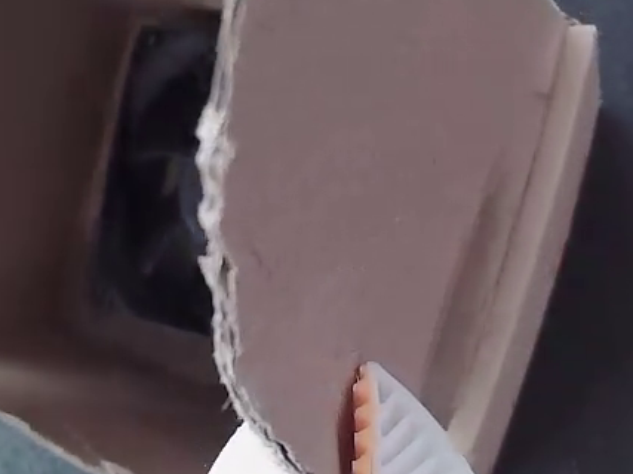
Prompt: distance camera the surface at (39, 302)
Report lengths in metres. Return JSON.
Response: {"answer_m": 0.278}

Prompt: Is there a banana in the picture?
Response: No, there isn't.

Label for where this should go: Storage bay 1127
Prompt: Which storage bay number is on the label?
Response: 1127

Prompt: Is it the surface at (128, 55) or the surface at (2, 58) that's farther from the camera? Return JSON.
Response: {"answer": "surface at (128, 55)"}

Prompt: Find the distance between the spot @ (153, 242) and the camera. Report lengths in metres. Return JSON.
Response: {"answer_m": 0.271}

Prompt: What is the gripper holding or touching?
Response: A cardboard flap

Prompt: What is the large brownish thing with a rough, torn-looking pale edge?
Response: It is a piece of cardboard.

